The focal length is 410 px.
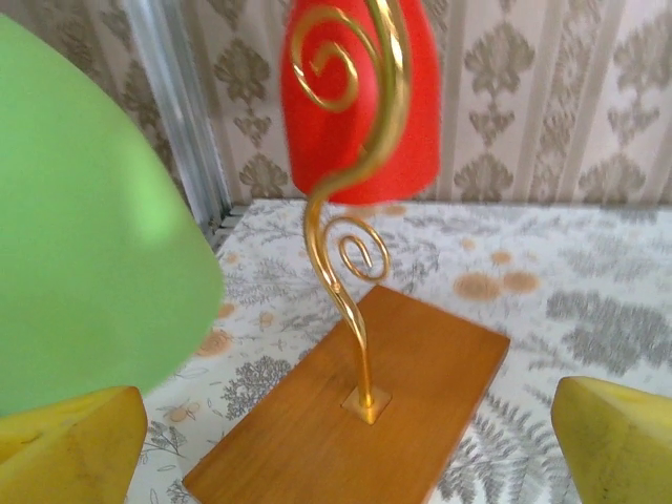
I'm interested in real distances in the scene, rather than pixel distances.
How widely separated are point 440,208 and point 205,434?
1.166 feet

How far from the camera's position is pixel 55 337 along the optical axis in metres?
0.092

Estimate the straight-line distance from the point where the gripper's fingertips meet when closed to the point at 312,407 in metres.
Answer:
0.192

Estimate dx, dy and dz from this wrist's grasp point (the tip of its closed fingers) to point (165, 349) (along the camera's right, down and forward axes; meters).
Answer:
(-0.051, -0.007, 0.022)

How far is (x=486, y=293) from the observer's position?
37.1 centimetres

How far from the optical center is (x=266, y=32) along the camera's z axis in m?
0.444

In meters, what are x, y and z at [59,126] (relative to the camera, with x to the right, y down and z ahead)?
(-0.065, -0.029, 0.094)

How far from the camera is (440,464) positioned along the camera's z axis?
23.7 cm

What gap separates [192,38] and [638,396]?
0.520 metres

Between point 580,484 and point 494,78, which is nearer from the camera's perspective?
point 580,484

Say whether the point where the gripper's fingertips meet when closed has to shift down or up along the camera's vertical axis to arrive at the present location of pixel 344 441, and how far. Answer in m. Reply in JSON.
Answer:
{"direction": "down", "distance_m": 0.082}

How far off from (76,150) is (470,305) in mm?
328

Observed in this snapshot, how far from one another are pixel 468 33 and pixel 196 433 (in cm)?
43.4

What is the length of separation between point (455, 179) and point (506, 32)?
164 mm

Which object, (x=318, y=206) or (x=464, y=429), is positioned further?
(x=464, y=429)

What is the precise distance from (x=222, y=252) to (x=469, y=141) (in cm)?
31.2

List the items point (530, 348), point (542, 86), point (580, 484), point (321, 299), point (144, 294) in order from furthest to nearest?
point (542, 86) > point (321, 299) > point (530, 348) > point (144, 294) > point (580, 484)

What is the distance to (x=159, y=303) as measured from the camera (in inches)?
4.45

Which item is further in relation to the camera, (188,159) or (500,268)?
(188,159)

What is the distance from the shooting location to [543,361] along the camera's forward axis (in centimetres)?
30.7

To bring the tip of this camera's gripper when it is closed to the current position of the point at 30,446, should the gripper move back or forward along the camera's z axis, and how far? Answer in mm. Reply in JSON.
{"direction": "back", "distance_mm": 27}

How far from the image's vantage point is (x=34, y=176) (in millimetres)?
88

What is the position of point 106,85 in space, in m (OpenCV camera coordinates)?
(-0.229, -0.164, 0.398)

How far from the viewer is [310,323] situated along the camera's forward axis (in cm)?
36.0

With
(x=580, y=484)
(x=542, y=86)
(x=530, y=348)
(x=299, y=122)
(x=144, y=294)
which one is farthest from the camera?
(x=542, y=86)

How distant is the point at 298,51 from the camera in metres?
0.165

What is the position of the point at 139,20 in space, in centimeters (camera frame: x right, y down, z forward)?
(-20.7, -24.0, 41.9)
